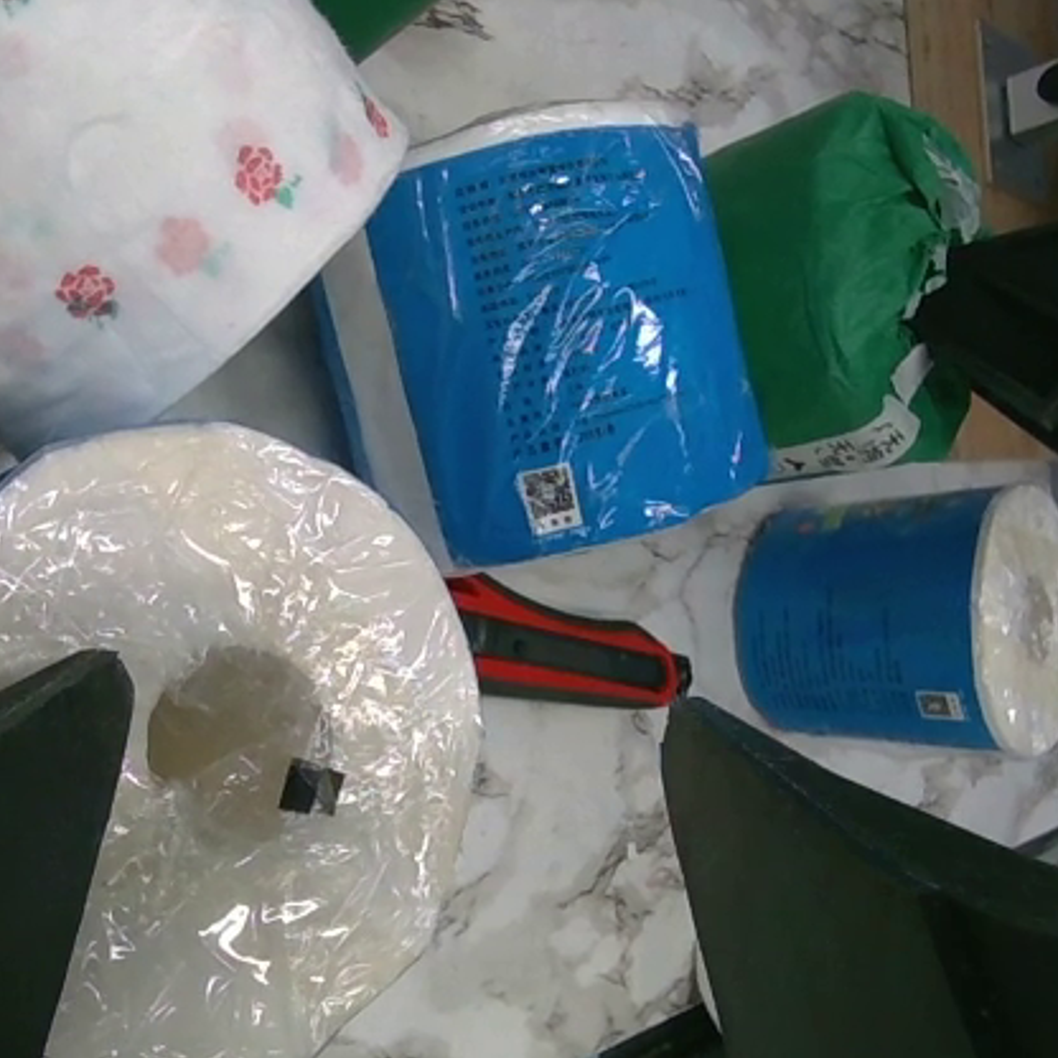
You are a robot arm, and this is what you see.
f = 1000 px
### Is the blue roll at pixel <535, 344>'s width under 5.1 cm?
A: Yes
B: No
B

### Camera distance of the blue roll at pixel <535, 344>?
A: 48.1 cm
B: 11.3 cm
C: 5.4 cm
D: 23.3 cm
D

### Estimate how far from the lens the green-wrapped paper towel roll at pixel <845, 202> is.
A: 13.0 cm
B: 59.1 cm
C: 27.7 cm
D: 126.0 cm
C

